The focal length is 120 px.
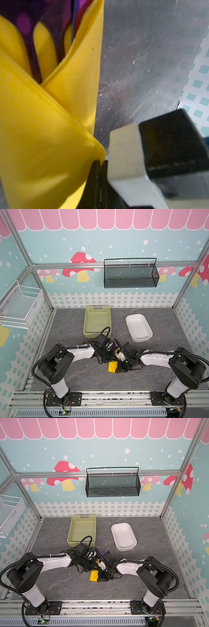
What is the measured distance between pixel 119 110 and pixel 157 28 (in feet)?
0.358

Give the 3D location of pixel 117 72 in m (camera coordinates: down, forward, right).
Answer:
(-0.032, 0.122, 0.013)

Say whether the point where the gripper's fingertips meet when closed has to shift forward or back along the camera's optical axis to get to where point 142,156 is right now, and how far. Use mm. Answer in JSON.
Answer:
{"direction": "back", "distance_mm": 40}

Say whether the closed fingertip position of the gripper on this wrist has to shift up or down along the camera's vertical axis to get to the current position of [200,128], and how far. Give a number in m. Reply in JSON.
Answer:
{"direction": "down", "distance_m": 0.054}

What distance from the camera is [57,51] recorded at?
67 mm

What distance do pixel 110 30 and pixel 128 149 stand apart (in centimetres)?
8.4

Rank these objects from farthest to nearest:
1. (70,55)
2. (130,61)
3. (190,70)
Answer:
(190,70), (130,61), (70,55)

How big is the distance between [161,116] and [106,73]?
63 mm

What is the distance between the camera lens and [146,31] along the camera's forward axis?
0.435 ft

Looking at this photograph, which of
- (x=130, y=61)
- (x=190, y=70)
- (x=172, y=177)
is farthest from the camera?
(x=190, y=70)

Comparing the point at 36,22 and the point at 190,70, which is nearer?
the point at 36,22

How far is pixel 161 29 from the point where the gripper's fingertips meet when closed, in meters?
0.177

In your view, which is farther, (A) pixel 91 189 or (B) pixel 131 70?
(B) pixel 131 70

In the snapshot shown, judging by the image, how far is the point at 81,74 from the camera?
81 millimetres

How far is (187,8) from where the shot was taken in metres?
0.201

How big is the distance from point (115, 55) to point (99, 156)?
0.085 m

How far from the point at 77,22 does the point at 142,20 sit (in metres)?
0.084

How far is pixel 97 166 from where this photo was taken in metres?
0.085

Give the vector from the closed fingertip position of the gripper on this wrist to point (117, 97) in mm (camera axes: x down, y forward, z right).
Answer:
(-56, 46, 20)

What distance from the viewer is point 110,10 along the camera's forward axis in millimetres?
86

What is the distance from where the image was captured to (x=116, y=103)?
0.144 m

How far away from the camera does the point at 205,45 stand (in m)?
0.465

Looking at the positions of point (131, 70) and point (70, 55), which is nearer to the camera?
point (70, 55)

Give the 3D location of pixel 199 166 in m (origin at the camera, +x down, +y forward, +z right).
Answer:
(0.021, 0.044, 0.034)

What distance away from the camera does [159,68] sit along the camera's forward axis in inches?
8.32

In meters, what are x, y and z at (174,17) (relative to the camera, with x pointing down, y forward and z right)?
(-0.123, 0.176, 0.106)

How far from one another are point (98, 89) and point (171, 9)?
0.151 metres
